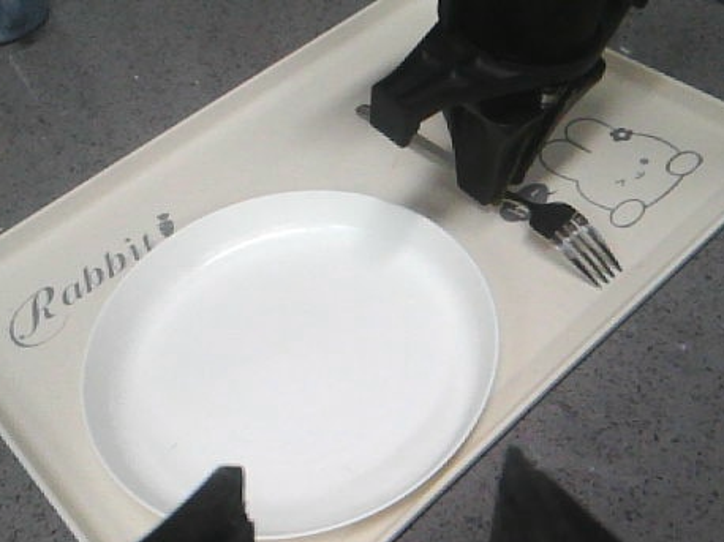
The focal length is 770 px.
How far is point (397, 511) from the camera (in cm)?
31.0
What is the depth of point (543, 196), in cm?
40.3
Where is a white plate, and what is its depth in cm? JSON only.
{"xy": [304, 338], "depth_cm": 36.4}
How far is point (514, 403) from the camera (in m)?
0.334
